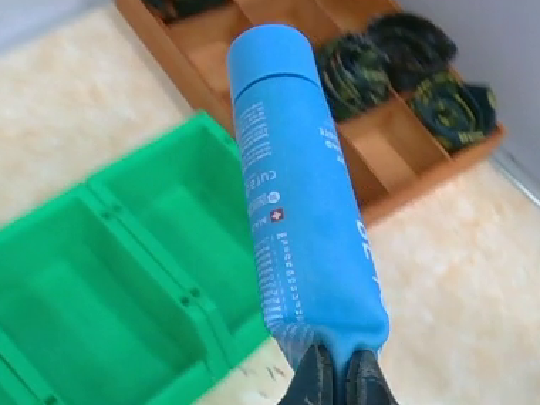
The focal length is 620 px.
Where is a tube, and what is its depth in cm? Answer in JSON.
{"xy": [297, 201], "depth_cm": 16.8}
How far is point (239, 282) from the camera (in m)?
0.552
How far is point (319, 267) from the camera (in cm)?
15.9
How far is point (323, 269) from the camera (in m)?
0.159
